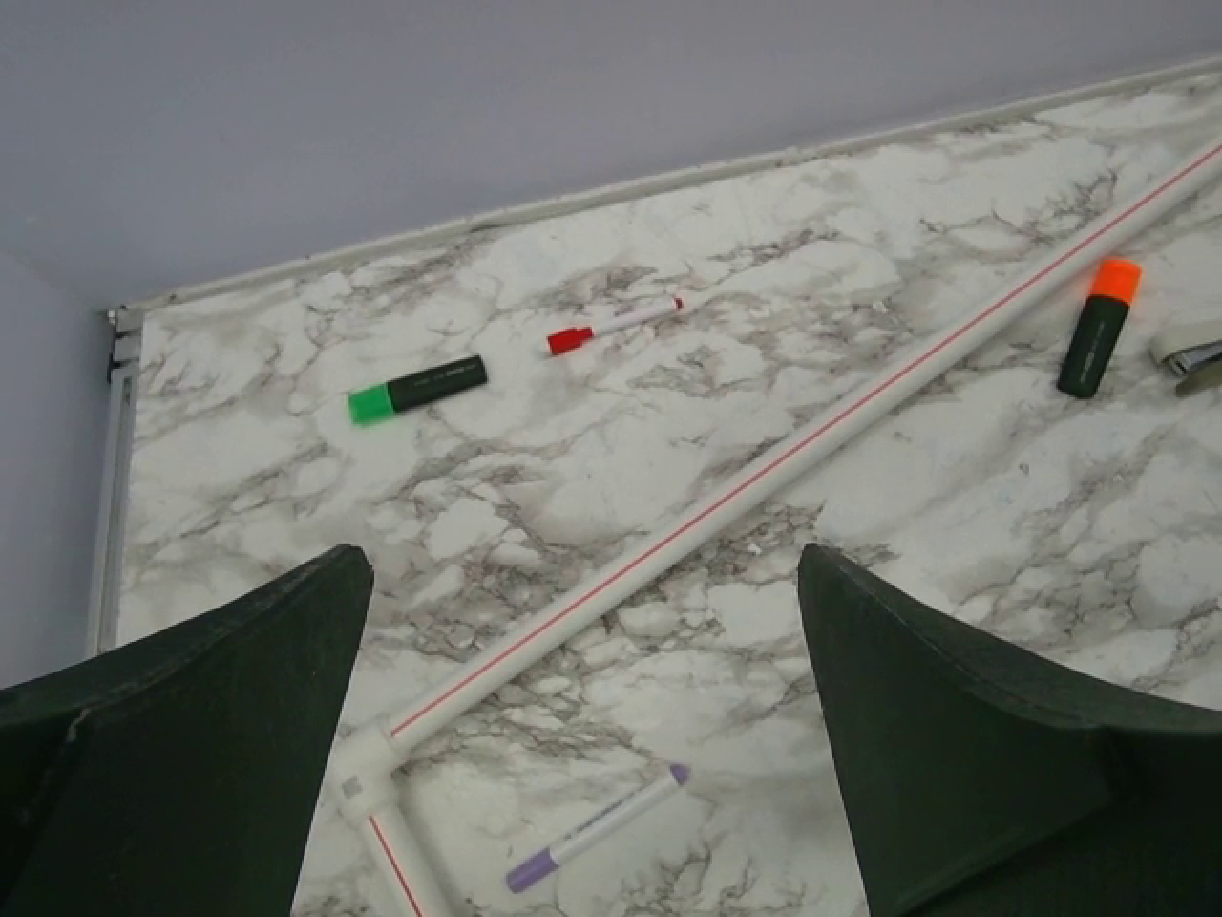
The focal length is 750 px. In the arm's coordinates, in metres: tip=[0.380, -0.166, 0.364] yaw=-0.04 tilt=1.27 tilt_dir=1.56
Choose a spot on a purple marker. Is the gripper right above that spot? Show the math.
Purple marker: pixel (646, 797)
Spot straight below the gripper: (669, 712)
Offset right in the image ~ -0.015 m
Offset up in the image ~ -0.049 m
Image right, in the arm's axes = (cos(yaw), sin(yaw)) = (cos(-0.04), sin(-0.04)) = (0.999, -0.040)
Image up, in the arm's axes = (-sin(yaw), cos(yaw)) = (0.040, 0.999)
Move = offset right * image right + offset up * image up = -0.015 * (0.999, -0.040) + (-0.049) * (0.040, 0.999) = (-0.017, -0.048) m
New position = tip + move = (0.380, -0.166) + (-0.017, -0.048) = (0.363, -0.214) m
Distance to move = sqrt((-0.017)**2 + (-0.048)**2) = 0.051 m
Lined up (within 0.02 m)? 0.051 >= 0.02, so no
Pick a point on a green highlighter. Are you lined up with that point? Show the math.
Green highlighter: pixel (426, 386)
Spot straight below the gripper: (669, 712)
Offset right in the image ~ -0.172 m
Offset up in the image ~ 0.232 m
Image right, in the arm's axes = (cos(yaw), sin(yaw)) = (cos(-0.04), sin(-0.04)) = (0.999, -0.040)
Image up, in the arm's axes = (-sin(yaw), cos(yaw)) = (0.040, 0.999)
Move = offset right * image right + offset up * image up = -0.172 * (0.999, -0.040) + 0.232 * (0.040, 0.999) = (-0.163, 0.239) m
New position = tip + move = (0.380, -0.166) + (-0.163, 0.239) = (0.217, 0.073) m
Distance to move = sqrt((-0.163)**2 + 0.239**2) = 0.289 m
Lined up (within 0.02 m)? 0.289 >= 0.02, so no
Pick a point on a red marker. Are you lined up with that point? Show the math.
Red marker: pixel (569, 339)
Spot straight below the gripper: (669, 712)
Offset right in the image ~ -0.066 m
Offset up in the image ~ 0.266 m
Image right, in the arm's axes = (cos(yaw), sin(yaw)) = (cos(-0.04), sin(-0.04)) = (0.999, -0.040)
Image up, in the arm's axes = (-sin(yaw), cos(yaw)) = (0.040, 0.999)
Move = offset right * image right + offset up * image up = -0.066 * (0.999, -0.040) + 0.266 * (0.040, 0.999) = (-0.055, 0.268) m
New position = tip + move = (0.380, -0.166) + (-0.055, 0.268) = (0.325, 0.102) m
Distance to move = sqrt((-0.055)**2 + 0.268**2) = 0.274 m
Lined up (within 0.02 m)? 0.274 >= 0.02, so no
